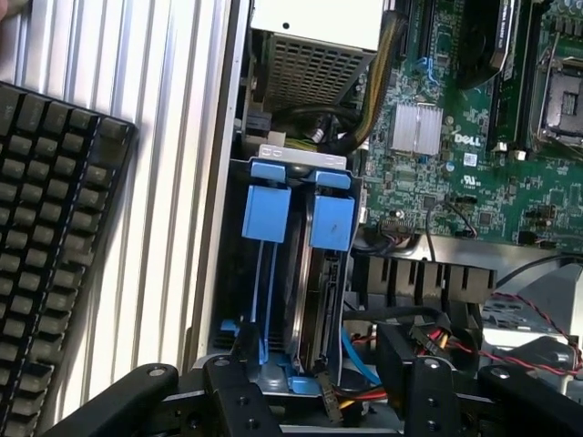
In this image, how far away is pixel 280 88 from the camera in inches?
9.31

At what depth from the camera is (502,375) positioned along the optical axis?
3.77 inches

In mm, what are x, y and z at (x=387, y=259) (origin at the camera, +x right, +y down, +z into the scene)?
(68, 26, 253)

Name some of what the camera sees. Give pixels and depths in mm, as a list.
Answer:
- disk (321,289): 189 mm
- keyboard (55,228): 286 mm

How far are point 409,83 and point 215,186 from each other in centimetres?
24.6

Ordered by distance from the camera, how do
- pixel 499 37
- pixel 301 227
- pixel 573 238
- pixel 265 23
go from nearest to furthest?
pixel 265 23 → pixel 301 227 → pixel 499 37 → pixel 573 238

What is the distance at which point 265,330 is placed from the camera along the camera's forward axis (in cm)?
21.8

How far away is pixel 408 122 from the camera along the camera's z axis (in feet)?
1.04

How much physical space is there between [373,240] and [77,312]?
27.0 cm

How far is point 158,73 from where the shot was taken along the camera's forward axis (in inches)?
12.78

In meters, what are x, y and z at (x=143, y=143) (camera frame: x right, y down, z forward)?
(-0.134, -0.072, 0.325)

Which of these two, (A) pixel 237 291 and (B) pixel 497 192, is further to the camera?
(B) pixel 497 192

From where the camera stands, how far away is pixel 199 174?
332 millimetres

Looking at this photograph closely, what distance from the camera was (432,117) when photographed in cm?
32.1

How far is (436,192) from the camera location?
13.17 inches

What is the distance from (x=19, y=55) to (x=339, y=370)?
14.38 inches

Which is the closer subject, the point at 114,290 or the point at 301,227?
the point at 301,227

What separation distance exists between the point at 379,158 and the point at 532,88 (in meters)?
0.17
